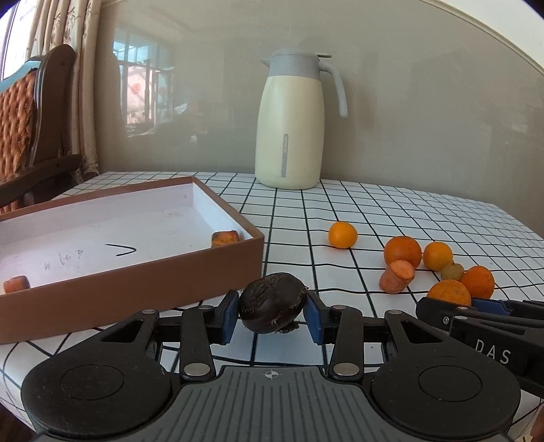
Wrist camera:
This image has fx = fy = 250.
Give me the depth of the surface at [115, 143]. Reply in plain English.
The surface at [115, 143] sits about 22.9 inches away.

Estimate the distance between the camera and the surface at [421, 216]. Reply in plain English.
It's 15.7 inches away.

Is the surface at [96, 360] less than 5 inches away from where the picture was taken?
Yes

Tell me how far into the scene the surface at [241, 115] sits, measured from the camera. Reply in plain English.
21.4 inches or so.

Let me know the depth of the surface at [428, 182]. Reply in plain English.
22.5 inches from the camera.

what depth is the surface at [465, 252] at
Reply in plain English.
11.3 inches.

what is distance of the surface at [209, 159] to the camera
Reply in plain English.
23.4 inches from the camera.

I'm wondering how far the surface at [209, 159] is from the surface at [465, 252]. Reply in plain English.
Somewhere around 22.4 inches.

